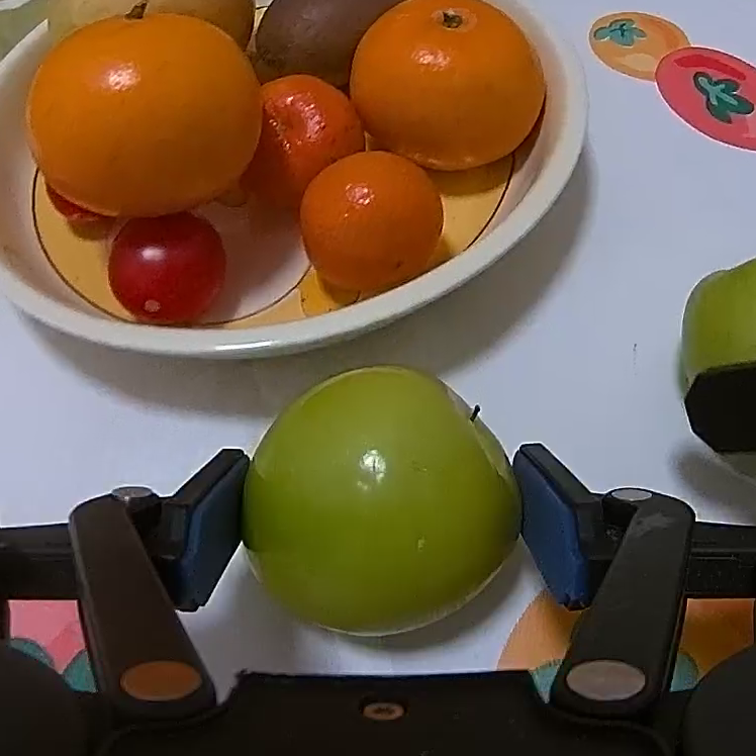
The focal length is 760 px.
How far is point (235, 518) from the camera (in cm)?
13.2
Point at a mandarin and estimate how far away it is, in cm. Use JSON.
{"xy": [144, 113], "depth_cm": 16.4}
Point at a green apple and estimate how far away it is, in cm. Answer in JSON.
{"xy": [380, 497], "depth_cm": 12.0}
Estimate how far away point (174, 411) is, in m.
0.19
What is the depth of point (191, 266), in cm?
18.8
